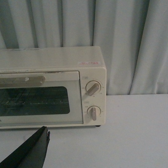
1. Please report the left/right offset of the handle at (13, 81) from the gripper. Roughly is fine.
Left 0.18 metres.
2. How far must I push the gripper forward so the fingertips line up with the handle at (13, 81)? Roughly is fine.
0.23 metres.
